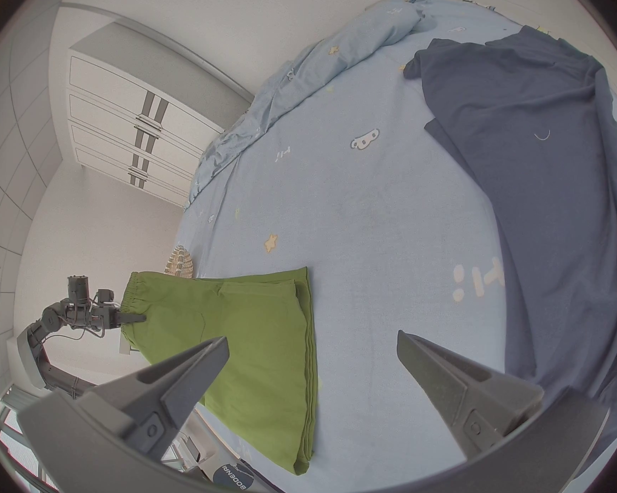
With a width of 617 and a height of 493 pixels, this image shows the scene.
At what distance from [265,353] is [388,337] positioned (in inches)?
7.26

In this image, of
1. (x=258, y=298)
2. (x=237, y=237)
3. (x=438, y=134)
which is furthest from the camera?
(x=237, y=237)

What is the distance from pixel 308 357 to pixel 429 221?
21.0 cm

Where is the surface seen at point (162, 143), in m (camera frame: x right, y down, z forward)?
(-1.259, -0.895, 1.193)

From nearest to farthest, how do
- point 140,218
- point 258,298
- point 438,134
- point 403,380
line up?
1. point 403,380
2. point 438,134
3. point 258,298
4. point 140,218

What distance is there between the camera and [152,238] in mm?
2059

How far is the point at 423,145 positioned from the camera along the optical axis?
0.195 m

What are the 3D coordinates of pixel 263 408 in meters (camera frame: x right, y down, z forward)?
(-0.064, 0.232, 0.207)

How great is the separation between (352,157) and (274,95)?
499mm

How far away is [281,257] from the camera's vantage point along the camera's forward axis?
302 mm

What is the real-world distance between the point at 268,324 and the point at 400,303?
0.195m

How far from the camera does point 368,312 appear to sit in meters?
0.183

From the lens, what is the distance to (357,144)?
0.271 meters

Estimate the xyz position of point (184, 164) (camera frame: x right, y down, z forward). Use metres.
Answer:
(-1.188, -0.787, 1.472)

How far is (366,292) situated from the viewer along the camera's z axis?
19.2 centimetres

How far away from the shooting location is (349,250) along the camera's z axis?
22.3cm

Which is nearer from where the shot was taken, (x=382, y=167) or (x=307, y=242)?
(x=382, y=167)

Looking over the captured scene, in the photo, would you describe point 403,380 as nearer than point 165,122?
Yes

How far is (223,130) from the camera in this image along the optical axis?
1.153 m

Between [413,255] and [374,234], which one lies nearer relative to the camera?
[413,255]

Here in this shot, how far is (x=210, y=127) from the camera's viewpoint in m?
1.126

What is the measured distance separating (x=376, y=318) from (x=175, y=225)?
2.866 m

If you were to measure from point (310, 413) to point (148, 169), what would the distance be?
7.756 ft
